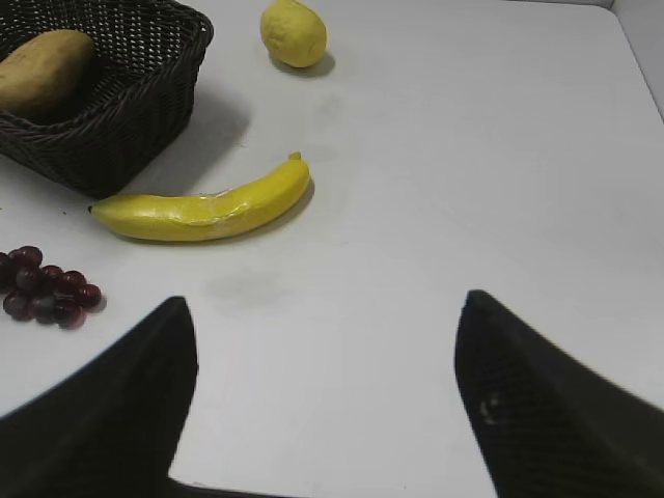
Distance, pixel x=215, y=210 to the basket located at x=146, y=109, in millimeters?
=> 91 millimeters.
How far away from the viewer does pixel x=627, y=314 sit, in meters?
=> 0.337 meters.
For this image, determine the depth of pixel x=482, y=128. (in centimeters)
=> 45.5 centimeters.
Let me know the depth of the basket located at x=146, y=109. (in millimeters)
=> 377 millimeters.
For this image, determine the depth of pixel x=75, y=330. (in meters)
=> 0.350 meters.
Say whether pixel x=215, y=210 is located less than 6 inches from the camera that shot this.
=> No.
